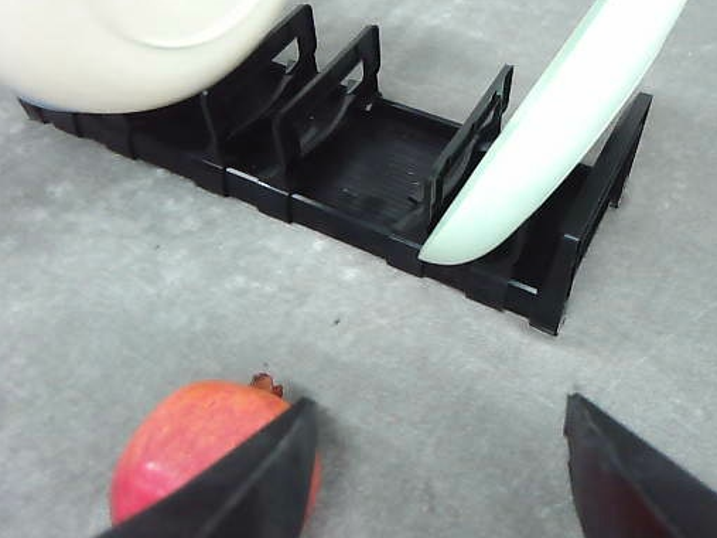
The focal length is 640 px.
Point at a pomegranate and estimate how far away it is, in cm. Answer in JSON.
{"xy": [201, 442], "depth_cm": 23.4}
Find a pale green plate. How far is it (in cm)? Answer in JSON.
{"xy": [572, 111], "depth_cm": 22.8}
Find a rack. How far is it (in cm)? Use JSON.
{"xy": [359, 152], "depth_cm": 42.3}
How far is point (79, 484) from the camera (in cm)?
29.5
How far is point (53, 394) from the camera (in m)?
0.322
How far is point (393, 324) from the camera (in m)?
0.349
